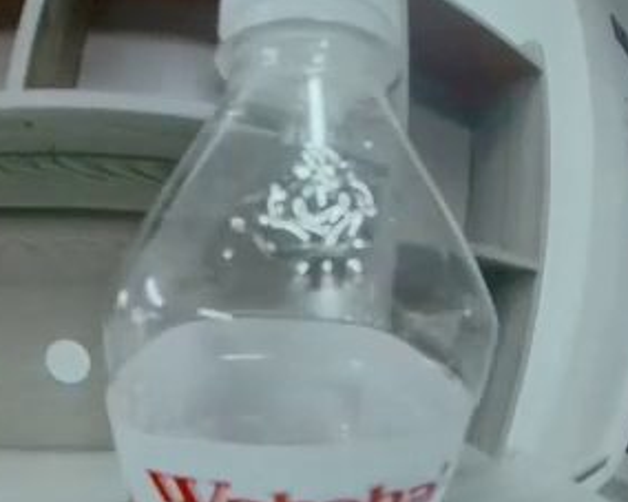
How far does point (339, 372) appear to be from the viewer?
0.041 meters

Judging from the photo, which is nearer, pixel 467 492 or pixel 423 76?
pixel 467 492

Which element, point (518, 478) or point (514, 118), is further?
point (514, 118)

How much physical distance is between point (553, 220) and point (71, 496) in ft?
2.776

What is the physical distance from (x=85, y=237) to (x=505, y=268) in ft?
1.611

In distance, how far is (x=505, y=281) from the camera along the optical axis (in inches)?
17.20

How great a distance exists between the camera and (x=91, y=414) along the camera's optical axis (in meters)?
0.282

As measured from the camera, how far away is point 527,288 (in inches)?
16.03

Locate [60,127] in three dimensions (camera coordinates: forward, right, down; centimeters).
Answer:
(21.4, -18.3, -10.4)

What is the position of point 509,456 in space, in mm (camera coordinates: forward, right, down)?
(395, 297, 278)

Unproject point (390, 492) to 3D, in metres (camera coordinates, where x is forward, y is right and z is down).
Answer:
(0.041, 0.012, 0.035)

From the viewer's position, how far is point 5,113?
0.175 metres

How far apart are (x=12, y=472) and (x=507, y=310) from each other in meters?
0.629

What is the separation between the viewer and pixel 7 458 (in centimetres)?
22.2

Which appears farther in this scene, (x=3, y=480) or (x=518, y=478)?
(x=518, y=478)

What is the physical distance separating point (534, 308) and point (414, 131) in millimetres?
277

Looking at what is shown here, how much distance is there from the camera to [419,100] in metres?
0.466

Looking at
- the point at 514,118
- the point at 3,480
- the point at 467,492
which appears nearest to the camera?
the point at 3,480

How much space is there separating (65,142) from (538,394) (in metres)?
0.829

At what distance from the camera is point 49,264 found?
27.4 cm

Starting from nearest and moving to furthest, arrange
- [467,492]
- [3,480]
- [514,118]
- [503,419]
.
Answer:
[3,480], [467,492], [503,419], [514,118]

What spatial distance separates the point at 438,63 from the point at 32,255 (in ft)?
1.755

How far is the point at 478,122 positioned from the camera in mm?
508
